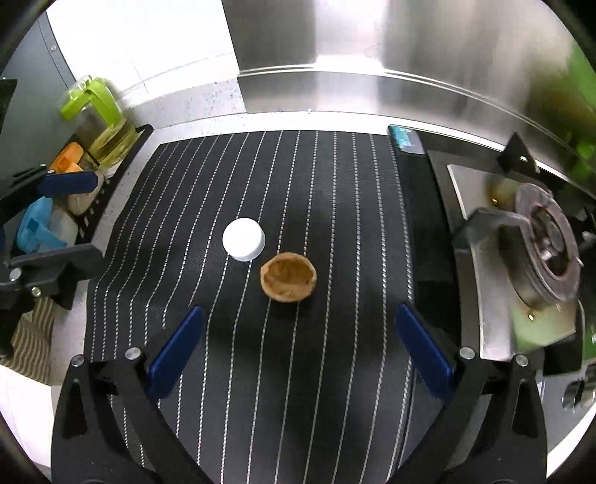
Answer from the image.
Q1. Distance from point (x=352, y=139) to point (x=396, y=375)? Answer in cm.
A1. 22.5 cm

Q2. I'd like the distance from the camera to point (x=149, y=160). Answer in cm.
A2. 24.8 cm

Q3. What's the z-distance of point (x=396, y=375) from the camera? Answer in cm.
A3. 12.5 cm

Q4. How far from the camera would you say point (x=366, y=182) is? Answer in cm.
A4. 19.7 cm

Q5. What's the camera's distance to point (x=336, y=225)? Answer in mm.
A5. 180 mm

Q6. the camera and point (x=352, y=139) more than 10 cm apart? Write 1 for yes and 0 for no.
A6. 1

